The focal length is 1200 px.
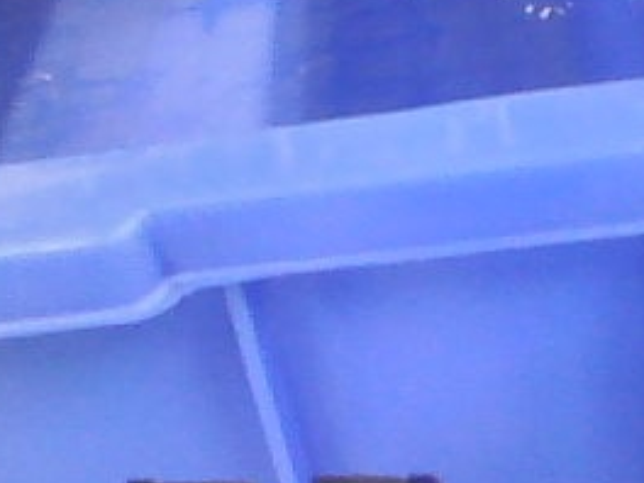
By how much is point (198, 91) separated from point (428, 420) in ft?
1.11

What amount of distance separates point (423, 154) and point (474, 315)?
38mm

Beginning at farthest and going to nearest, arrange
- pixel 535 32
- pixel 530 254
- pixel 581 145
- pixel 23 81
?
pixel 23 81
pixel 535 32
pixel 530 254
pixel 581 145

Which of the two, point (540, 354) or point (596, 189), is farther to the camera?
point (540, 354)

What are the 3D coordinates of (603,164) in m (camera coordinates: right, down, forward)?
(0.036, -0.010, 0.156)

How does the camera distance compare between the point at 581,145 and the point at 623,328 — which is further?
the point at 623,328

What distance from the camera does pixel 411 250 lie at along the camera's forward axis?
6.46 inches

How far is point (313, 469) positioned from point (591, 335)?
0.05m

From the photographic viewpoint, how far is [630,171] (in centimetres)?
15.7

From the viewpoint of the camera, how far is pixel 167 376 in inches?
7.54

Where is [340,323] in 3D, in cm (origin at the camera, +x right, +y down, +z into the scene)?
(0.3, 1.3, 18.7)

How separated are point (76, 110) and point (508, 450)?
0.36 m

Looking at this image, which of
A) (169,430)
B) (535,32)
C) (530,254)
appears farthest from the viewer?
(535,32)

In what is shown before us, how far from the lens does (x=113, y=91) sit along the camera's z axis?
1.756ft

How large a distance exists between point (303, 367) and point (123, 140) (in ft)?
1.06

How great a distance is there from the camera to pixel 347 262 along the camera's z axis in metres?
0.17

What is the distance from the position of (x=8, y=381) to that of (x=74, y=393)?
0.035 feet

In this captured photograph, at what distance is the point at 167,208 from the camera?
0.16 meters

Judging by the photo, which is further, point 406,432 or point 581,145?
point 406,432

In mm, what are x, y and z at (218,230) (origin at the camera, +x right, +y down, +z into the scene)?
(-14, -1, 161)

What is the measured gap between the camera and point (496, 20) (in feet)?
1.72

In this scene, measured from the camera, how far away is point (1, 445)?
20.4 cm

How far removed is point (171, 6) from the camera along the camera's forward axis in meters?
0.59
